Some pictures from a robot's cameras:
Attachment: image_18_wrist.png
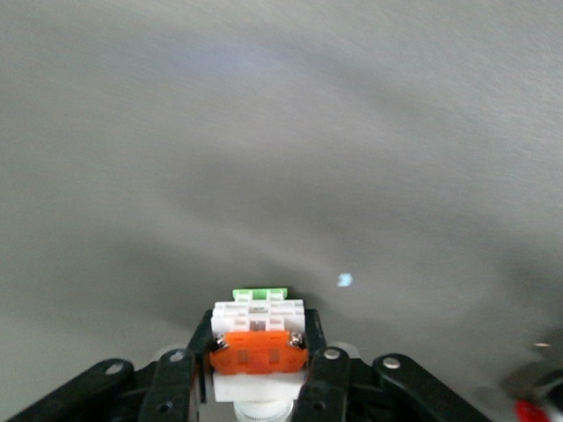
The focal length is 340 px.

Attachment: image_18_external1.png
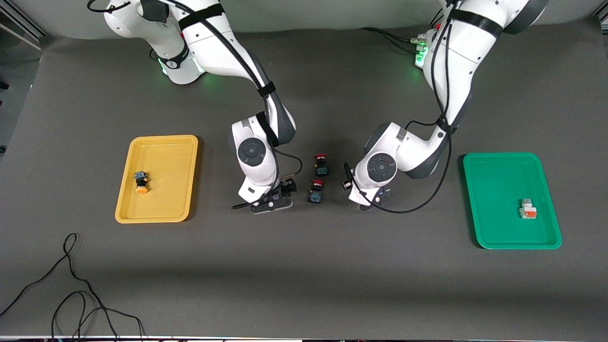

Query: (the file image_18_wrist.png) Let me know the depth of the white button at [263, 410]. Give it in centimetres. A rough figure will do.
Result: 14 centimeters
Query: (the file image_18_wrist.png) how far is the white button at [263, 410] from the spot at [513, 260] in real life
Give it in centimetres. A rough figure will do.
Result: 12 centimeters
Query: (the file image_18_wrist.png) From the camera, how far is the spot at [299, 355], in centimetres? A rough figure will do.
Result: 13 centimeters
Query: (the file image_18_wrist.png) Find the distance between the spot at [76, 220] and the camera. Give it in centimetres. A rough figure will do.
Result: 15 centimeters
